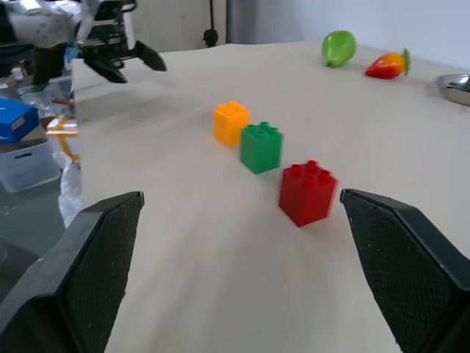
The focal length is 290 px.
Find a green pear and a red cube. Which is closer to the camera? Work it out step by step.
Green pear: pixel (338, 48), depth ≈ 64.1 cm
Red cube: pixel (307, 185), depth ≈ 20.4 cm
Comparison: 20.4 < 64.1
Closer: red cube
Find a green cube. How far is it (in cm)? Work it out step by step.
Position in the image: (261, 140)
Edges: (261, 122), (261, 172)
Apparent span = 172 − 122 = 50 px
Actual span ≈ 5.0 cm
Distance = focal length × actual span ÷ apparent span = 290 × 5.0 ÷ 50 = 29.0 cm
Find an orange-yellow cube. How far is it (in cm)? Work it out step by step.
Position in the image: (232, 115)
Edges: (232, 101), (232, 145)
Apparent span = 145 − 101 = 44 px
Actual span ≈ 5.0 cm
Distance = focal length × actual span ÷ apparent span = 290 × 5.0 ÷ 44 = 33.0 cm
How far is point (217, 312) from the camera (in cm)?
17.0
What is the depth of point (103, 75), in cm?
42.6
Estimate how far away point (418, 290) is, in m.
0.07
